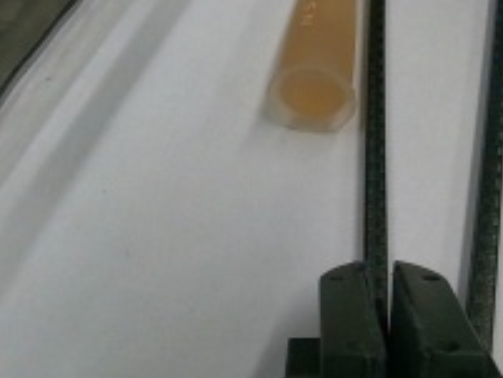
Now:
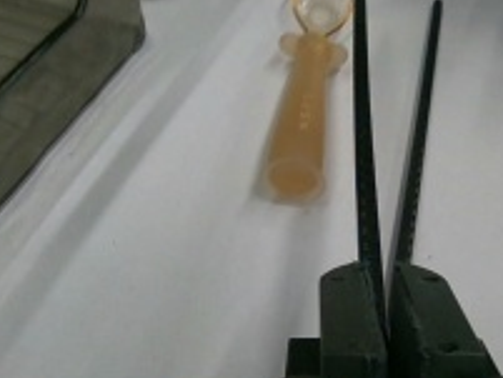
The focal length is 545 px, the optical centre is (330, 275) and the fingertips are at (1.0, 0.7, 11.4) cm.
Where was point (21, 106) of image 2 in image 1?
out of view
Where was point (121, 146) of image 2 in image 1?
[109, 65]
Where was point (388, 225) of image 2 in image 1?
[464, 158]
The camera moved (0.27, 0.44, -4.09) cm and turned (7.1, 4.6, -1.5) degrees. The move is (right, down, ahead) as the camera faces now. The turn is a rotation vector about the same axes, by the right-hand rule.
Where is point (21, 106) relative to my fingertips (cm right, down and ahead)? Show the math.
Same point in image 1: out of view, so can't triangulate
Depth by eye ≈ 16.3 cm
Right of the camera = (x - centre x) * depth / focal length = (21 - 330) * 16.3 / 545 = -9.2 cm
Down from the camera = (y - centre y) * depth / focal length = (106 - 275) * 16.3 / 545 = -5.1 cm
From the fingertips = (right, down, depth) - fingertips = (-9.2, -5.1, 16.3) - (1.0, 0.7, 11.4) = (-10.2, -5.8, 4.9) cm
Between the fingers? no
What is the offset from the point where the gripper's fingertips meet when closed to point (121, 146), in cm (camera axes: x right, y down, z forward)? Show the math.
Same point in image 1: (109, 65)
Lens distortion: small
With the camera's turn undone = (109, 65) rotated by (-7.1, -4.6, 1.5) degrees = (71, 127)
Shift in x = 71 - 121 = -50 px
Pixels from centre = 71 - 330 = -259 px
Depth = (focal length * move right - pixels from centre * move ahead) / shift = (545 * 0.27 - (-259) * (-4.09)) / (-50) = (147.15 - 1059.31) / (-50) = -912.16 / (-50) = 18.2 cm
Right of the camera = (x - centre x) * depth / focal length = (121 - 330) * 18.2 / 545 = -7.0 cm
Down from the camera = (y - centre y) * depth / focal length = (146 - 275) * 18.2 / 545 = -4.3 cm
From the fingertips = (right, down, depth) - fingertips = (-7.0, -4.3, 18.2) - (1.0, 0.7, 11.4) = (-8.0, -5.0, 6.8) cm
Between the fingers? no
